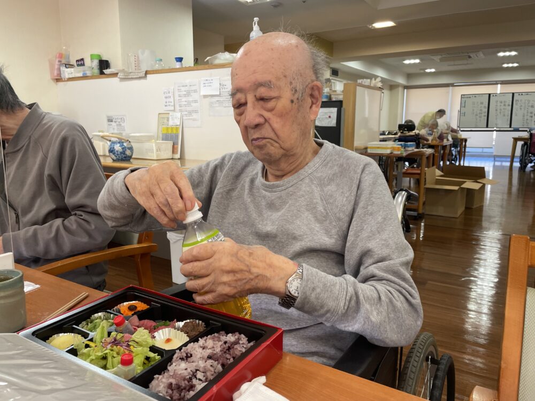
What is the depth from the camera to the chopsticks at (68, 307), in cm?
83.0
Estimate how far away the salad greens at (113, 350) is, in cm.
58.5
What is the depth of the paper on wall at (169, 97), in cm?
318.4
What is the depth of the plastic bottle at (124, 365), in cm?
53.8
